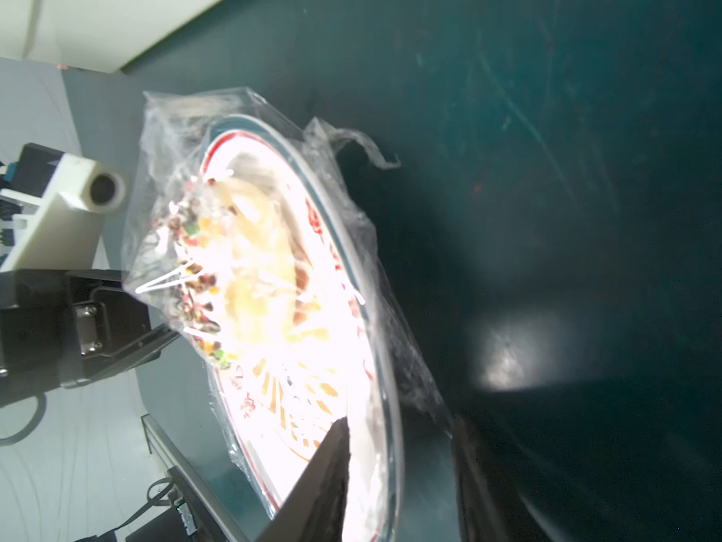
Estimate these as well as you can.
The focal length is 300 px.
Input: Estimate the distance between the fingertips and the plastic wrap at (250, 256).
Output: 7.8 cm
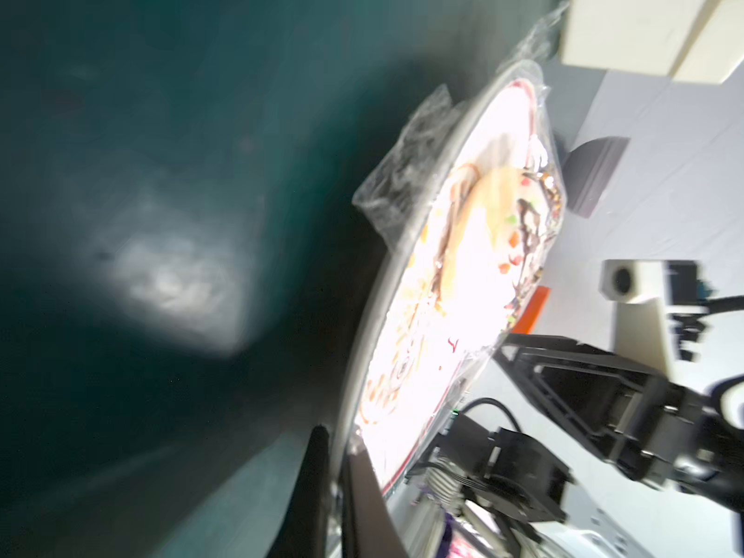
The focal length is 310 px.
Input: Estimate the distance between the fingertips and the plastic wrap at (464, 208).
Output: 8.8 cm
